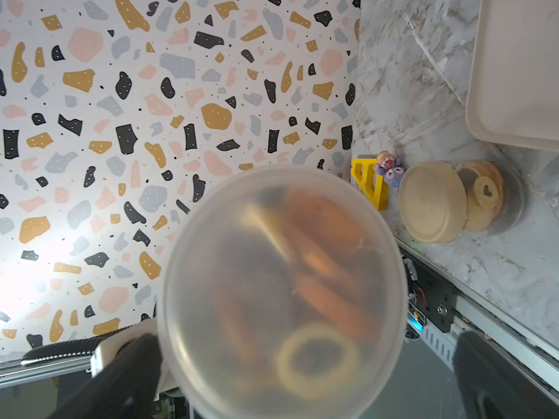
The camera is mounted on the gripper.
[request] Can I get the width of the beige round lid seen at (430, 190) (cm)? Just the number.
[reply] 7.6
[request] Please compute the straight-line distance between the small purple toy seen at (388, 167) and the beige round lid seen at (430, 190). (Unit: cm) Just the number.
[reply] 21.4
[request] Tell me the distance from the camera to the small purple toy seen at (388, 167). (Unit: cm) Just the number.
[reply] 52.3
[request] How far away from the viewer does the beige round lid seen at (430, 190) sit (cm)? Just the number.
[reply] 31.1
